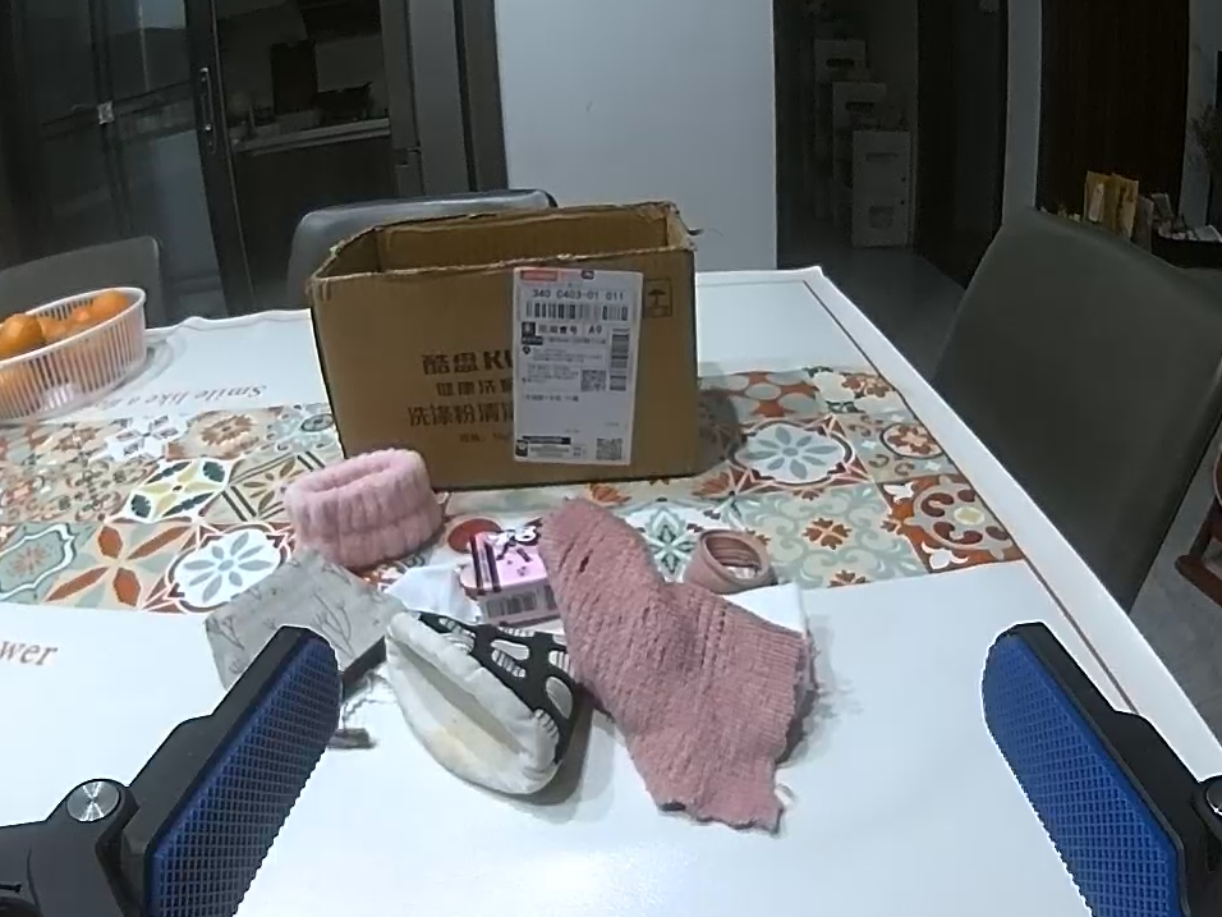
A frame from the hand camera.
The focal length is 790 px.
Out of the fuzzy mauve towel seen at (701,682) and the brown cardboard box, closest to the camera is the fuzzy mauve towel.
From the image, the width of the brown cardboard box is estimated at twenty-three centimetres.
